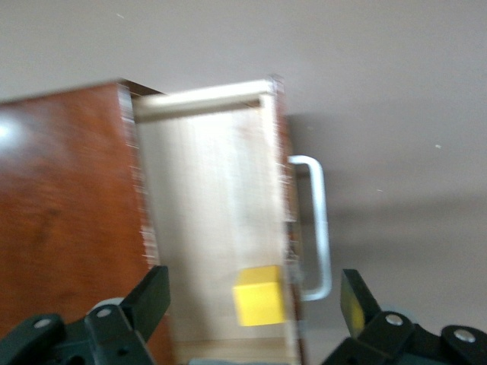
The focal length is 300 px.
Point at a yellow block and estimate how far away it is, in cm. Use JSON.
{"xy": [259, 296], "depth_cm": 30.1}
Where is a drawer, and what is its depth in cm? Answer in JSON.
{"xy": [206, 198], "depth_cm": 34.2}
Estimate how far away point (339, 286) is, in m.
0.48
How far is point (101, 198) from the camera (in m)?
0.29
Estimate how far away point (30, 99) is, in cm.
28.6
